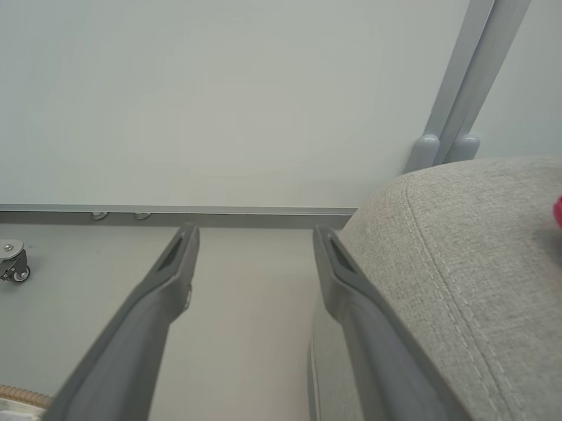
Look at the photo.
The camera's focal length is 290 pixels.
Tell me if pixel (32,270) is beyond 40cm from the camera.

yep

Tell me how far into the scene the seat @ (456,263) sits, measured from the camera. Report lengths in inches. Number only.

6.6

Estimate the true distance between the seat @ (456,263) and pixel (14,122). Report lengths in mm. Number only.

641

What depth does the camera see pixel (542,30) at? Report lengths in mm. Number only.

395

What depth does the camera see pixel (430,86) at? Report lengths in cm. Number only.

43.9

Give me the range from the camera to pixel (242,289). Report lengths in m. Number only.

0.517

